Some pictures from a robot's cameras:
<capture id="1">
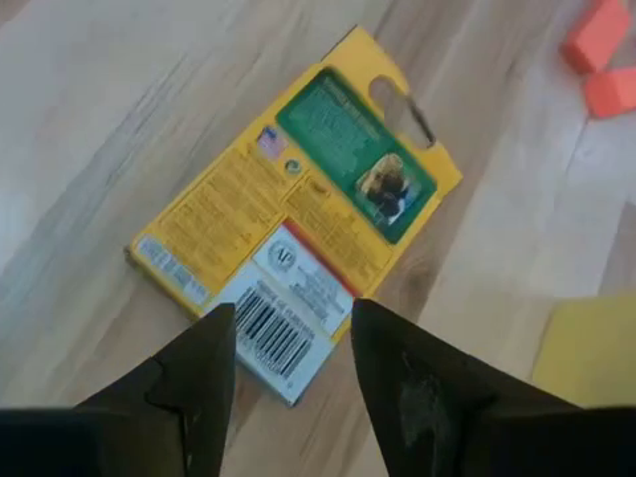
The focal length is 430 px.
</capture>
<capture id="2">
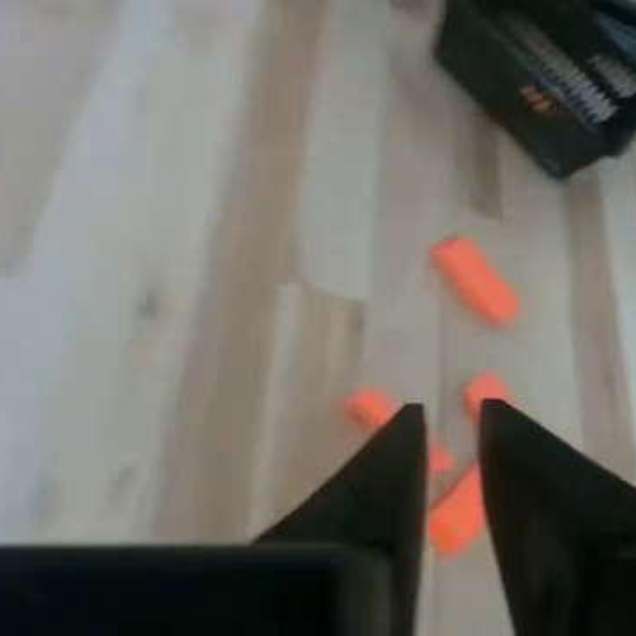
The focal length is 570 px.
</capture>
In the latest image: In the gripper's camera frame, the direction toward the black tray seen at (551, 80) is up.
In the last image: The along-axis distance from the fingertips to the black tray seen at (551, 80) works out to 296 millimetres.
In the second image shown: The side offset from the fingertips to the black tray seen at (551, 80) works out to 82 millimetres right.
